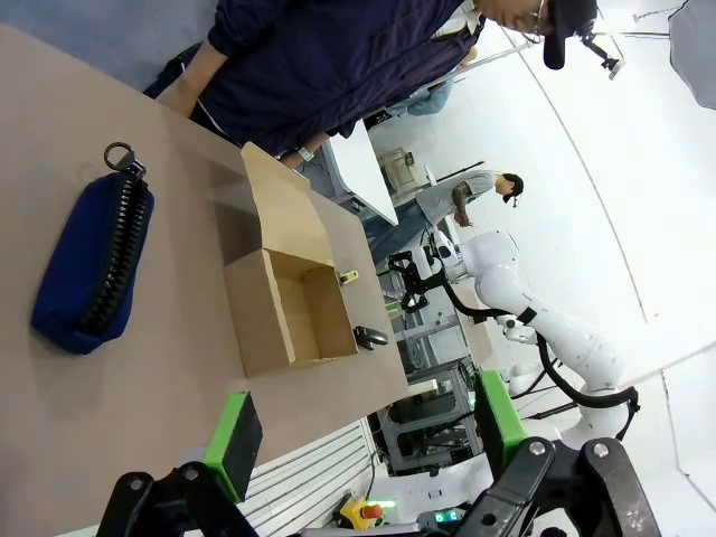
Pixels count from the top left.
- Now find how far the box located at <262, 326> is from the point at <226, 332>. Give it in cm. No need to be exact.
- 6 cm
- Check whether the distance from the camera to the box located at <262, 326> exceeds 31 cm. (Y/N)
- Y
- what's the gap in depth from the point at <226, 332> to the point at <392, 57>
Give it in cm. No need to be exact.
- 13 cm
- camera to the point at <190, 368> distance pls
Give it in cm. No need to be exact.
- 50 cm
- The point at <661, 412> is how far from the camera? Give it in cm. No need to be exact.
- 302 cm
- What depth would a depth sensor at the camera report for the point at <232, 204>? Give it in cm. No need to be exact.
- 71 cm
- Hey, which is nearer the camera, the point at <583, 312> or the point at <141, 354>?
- the point at <141, 354>
